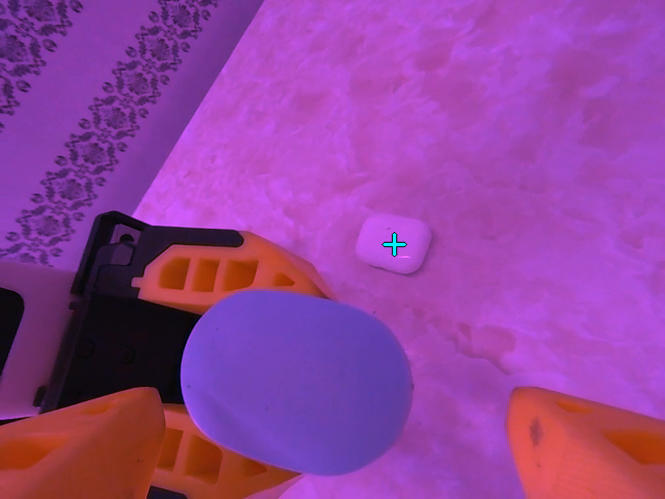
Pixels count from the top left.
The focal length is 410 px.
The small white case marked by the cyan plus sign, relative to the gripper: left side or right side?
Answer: Right
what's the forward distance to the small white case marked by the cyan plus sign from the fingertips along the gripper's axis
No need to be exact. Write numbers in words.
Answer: Twenty-two centimetres
